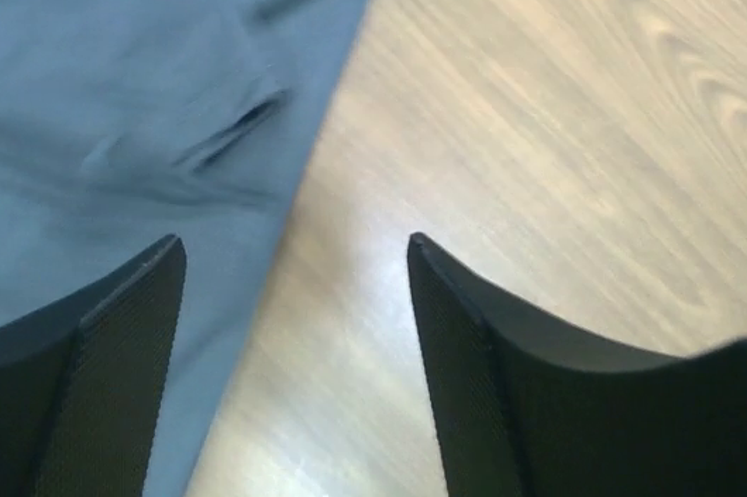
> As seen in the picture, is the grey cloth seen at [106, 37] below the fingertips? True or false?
False.
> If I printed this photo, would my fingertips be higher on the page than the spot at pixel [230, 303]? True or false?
True.
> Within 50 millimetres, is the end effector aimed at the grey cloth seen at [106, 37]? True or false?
False
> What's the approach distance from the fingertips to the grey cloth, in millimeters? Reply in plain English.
Along where the gripper points, the separation between its tips and the grey cloth is 118 millimetres.
